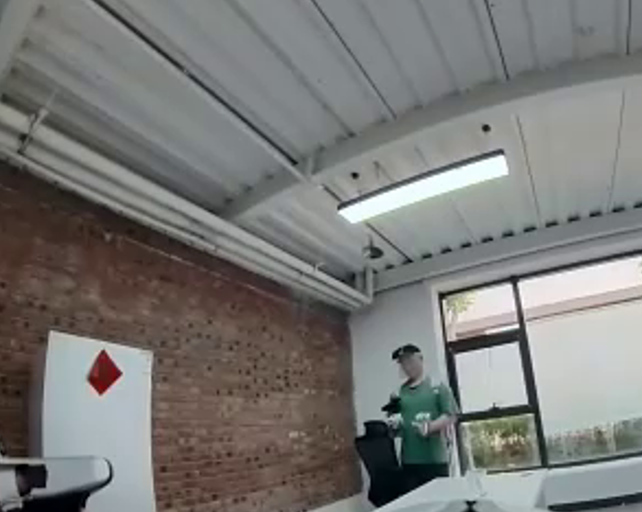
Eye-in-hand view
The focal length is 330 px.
Q: Which of these two is further from the camera: the spot at column 491, row 338, the spot at column 562, row 324?
A: The spot at column 491, row 338 is more distant.
Q: Please tell me the depth of the spot at column 380, row 233 as seen from the camera.
A: 10.8 ft.
Q: The spot at column 489, row 340 — depth?
A: Roughly 10.4 ft.
Q: Is the spot at column 572, row 261 more than 7 ft from where the picture was taken? Write 1 for yes and 0 for no.
A: 1
Q: In this picture, how far from the camera is the spot at column 196, row 320?
A: The depth is 8.8 ft.
Q: Depth to the spot at column 237, row 294, please.
A: Around 10.1 ft.
